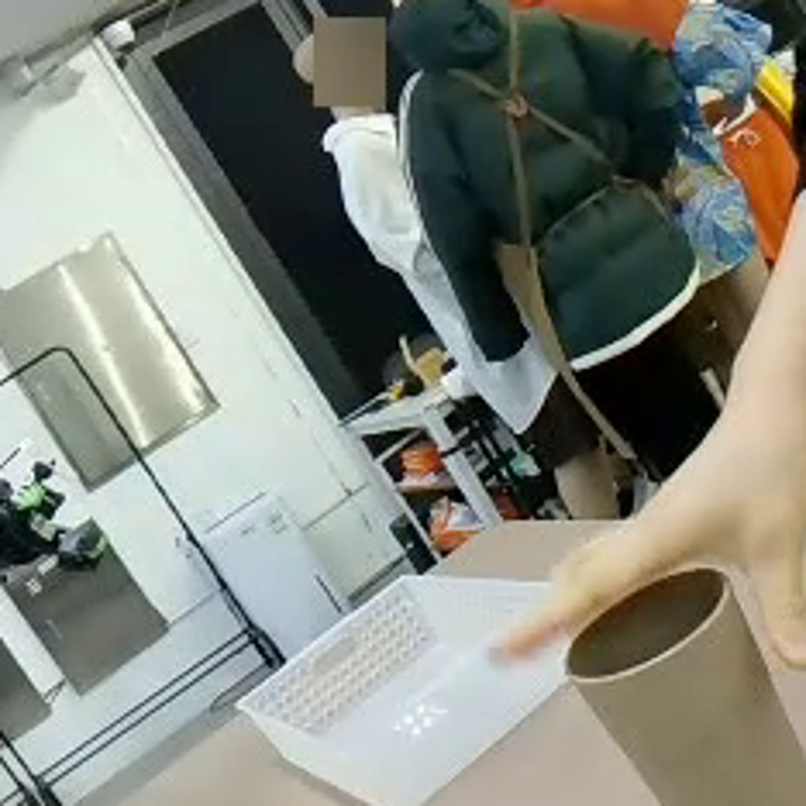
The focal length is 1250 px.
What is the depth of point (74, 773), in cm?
438.1
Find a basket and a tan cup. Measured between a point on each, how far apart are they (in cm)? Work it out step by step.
Basket: pixel (394, 704), depth ~ 114.0 cm
Tan cup: pixel (669, 669), depth ~ 52.4 cm
Gap in the image plane ~ 14.9 cm
Depth gap = 114.0 - 52.4 = 61.6 cm
Distance = sqrt(gap in the image plane**2 + depth gap**2) = sqrt(14.9**2 + 61.6**2) = 63.4 cm
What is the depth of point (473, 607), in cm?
112.3
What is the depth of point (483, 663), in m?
1.09
